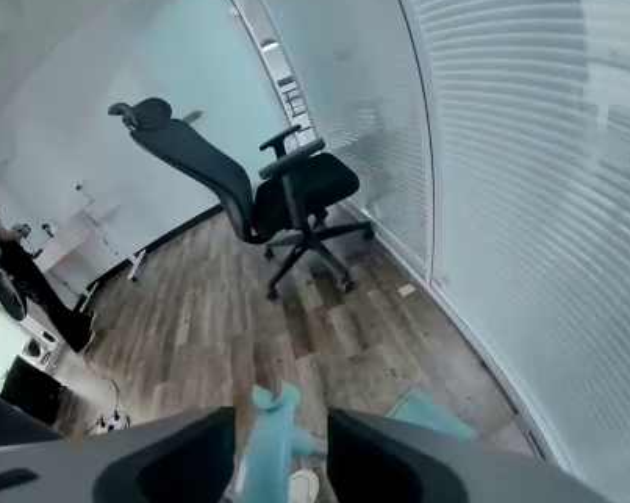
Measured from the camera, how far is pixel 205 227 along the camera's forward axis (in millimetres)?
2435

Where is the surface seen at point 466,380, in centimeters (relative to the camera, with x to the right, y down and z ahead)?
(49.9, 38.5, 62.1)

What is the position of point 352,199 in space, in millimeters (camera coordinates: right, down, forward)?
(237, -332, 1506)

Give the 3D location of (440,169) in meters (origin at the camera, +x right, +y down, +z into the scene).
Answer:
(0.359, -0.243, 0.650)

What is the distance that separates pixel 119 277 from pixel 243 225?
251.6 cm

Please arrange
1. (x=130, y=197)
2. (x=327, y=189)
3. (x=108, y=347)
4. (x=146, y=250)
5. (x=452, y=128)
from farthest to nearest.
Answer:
(x=146, y=250) → (x=130, y=197) → (x=108, y=347) → (x=327, y=189) → (x=452, y=128)

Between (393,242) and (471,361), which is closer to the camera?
(471,361)

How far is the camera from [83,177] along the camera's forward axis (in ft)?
6.02

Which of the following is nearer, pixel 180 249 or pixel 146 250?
pixel 180 249

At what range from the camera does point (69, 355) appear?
4.580ft

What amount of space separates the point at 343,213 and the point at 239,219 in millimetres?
876

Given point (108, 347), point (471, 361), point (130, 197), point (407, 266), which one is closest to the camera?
point (471, 361)

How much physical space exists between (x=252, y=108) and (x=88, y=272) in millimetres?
2871

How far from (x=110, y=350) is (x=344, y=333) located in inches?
68.26

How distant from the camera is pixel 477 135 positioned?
0.48 metres

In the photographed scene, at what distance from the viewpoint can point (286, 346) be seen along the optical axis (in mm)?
949

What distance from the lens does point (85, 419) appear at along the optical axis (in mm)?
792

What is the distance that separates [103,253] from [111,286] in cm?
45.2

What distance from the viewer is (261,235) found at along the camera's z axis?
3.265ft

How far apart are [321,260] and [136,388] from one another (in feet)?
4.28

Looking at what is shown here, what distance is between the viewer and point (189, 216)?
252.0cm

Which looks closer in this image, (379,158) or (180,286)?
(379,158)

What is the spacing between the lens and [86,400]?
91.2 centimetres
